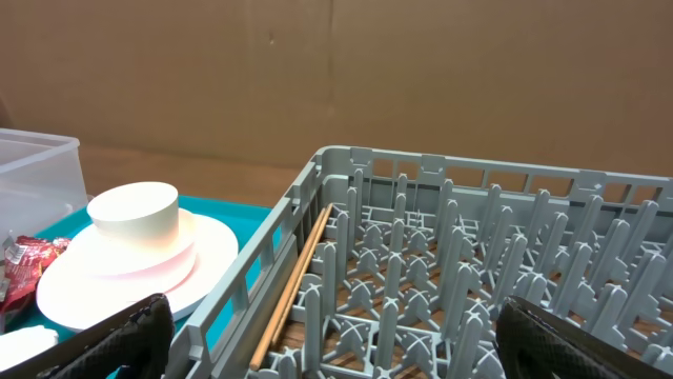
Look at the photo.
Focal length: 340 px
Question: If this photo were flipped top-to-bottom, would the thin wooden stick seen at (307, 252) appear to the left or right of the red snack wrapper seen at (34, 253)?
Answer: right

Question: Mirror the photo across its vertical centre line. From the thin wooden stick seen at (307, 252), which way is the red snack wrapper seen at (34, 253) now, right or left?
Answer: right

